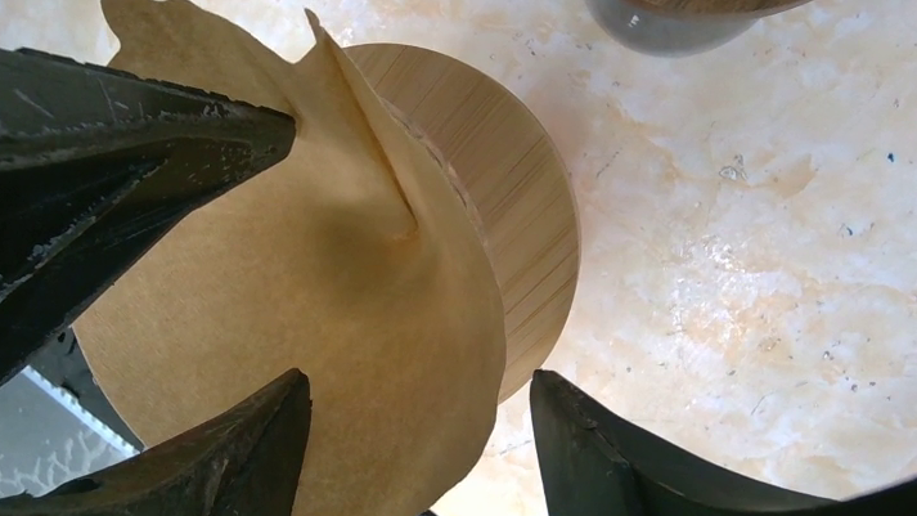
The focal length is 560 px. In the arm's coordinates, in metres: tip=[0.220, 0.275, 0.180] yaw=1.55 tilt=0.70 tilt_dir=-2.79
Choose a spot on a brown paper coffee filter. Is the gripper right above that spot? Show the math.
Brown paper coffee filter: at (320, 276)
Spot straight below the gripper: (421, 376)
Gap right in the image ~ -0.033 m
Gap up in the image ~ 0.024 m
Image right, in the arm's axes = (cos(yaw), sin(yaw)) = (cos(1.55), sin(1.55)) = (0.021, 1.000)
Image up, in the arm's axes = (-sin(yaw), cos(yaw)) = (-1.000, 0.021)
Move = gap right * image right + gap up * image up = -0.033 * (0.021, 1.000) + 0.024 * (-1.000, 0.021) = (-0.025, -0.032) m
Goal = tip + move = (0.220, 0.275) + (-0.025, -0.032) = (0.195, 0.243) m
Length of the move = sqrt((-0.025)**2 + (-0.032)**2) = 0.041 m
Lined up (within 0.02 m)? 0.041 >= 0.02, so no
